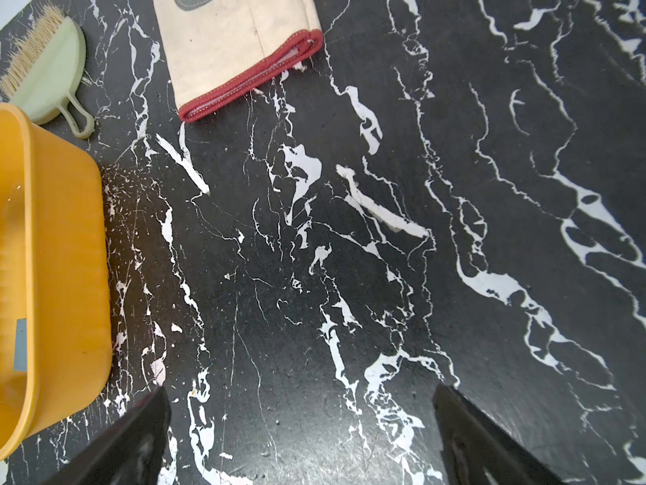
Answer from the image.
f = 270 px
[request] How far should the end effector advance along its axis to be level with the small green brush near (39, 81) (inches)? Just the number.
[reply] 11.0
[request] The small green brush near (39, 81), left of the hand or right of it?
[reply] left
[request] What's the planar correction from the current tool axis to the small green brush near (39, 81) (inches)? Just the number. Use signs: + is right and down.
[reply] -11.7, -4.1
